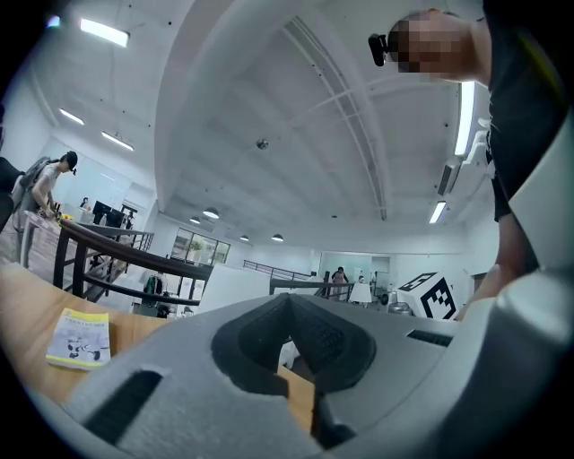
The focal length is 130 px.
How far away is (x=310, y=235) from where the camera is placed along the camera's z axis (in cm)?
619.5

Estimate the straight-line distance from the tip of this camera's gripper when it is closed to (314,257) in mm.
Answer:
6094

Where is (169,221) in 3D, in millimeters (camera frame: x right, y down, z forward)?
(-6393, -343, 5948)

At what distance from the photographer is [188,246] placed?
6.418 metres

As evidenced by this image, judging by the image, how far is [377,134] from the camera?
1.804 meters

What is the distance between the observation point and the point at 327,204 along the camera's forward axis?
487.8 cm

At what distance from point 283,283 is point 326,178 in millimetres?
3215

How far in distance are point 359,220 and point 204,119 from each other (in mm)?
6013

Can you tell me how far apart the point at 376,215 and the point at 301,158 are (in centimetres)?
378.8

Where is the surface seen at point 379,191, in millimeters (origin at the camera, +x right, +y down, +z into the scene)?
(2577, -1033, 3302)

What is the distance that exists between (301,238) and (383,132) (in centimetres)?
516.7

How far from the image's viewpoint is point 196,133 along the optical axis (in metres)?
2.609

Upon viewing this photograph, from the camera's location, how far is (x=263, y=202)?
5532 mm

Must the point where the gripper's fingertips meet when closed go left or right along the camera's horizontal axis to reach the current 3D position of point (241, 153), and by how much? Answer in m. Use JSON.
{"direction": "left", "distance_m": 1.234}

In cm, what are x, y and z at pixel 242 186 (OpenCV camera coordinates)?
(-164.1, -154.4, 469.0)

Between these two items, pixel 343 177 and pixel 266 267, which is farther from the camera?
pixel 266 267

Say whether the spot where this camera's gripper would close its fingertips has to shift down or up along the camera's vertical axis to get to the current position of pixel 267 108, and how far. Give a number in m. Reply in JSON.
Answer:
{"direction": "up", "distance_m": 2.266}

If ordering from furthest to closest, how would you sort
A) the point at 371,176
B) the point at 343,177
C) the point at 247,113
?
1. the point at 343,177
2. the point at 371,176
3. the point at 247,113

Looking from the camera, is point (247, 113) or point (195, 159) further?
point (195, 159)

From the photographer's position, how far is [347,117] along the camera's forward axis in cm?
166.5

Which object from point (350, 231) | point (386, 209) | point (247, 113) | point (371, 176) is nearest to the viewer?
point (247, 113)

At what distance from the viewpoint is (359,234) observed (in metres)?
5.099

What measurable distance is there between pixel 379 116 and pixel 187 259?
9.021m

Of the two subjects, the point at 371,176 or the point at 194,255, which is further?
the point at 194,255

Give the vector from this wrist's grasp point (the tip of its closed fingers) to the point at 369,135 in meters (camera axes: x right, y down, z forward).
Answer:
(1.409, -1.667, 1.772)

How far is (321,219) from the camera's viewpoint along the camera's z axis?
610.9cm

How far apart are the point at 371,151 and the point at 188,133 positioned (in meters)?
4.244
